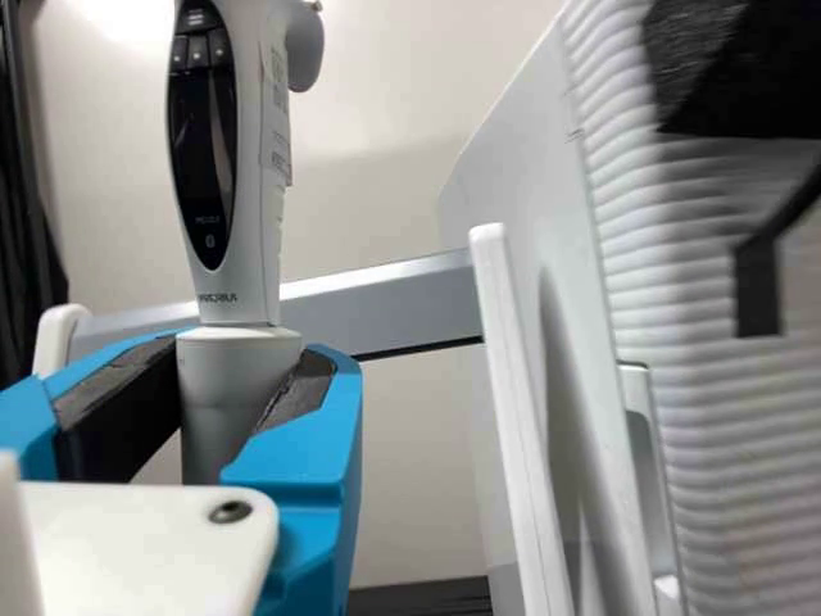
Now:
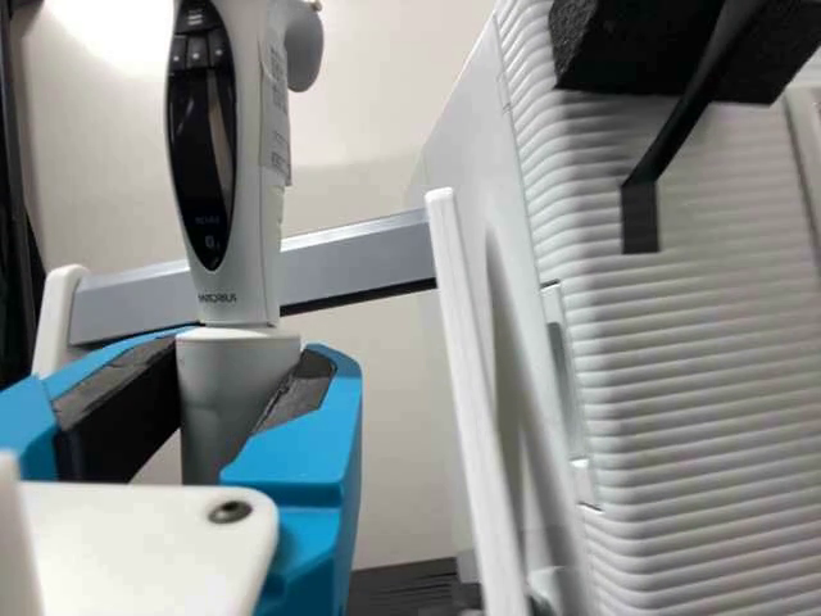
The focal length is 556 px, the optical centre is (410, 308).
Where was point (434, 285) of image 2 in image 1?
[479, 340]
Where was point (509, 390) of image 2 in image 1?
[567, 463]
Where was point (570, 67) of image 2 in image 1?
[683, 106]
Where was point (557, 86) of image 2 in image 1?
[657, 123]
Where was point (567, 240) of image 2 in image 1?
[659, 317]
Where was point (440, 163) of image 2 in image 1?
[481, 180]
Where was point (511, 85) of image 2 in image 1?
[584, 108]
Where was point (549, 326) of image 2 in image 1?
[630, 414]
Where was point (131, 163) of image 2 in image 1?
[146, 155]
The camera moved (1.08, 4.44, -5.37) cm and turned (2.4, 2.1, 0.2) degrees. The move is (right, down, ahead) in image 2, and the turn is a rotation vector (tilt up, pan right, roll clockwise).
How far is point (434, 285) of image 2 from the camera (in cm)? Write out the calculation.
In image 1: (479, 340)
Lens distortion: small
Corrected for the turn = (479, 340) rotated by (-2.4, -2.1, -0.2) degrees = (459, 363)
Parallax in y = 363 - 285 = 78 px
Pixels from centre = 363 - 308 = 55 px
Depth = (focal length * move down - pixels from centre * move ahead) / parallax = (556 * 4.44 - 55 * (-5.37)) / 78 = (2468.64 - (-295.35)) / 78 = 2763.99 / 78 = 35.4 cm
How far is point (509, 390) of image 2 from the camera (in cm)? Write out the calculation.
In image 1: (567, 463)
Lens distortion: small
Corrected for the turn = (567, 463) rotated by (-2.4, -2.1, -0.2) degrees = (548, 486)
Parallax in y = 486 - 390 = 96 px
Pixels from centre = 486 - 308 = 178 px
Depth = (focal length * move down - pixels from centre * move ahead) / parallax = (556 * 4.44 - 178 * (-5.37)) / 96 = (2468.64 - (-955.86)) / 96 = 3424.5 / 96 = 35.7 cm
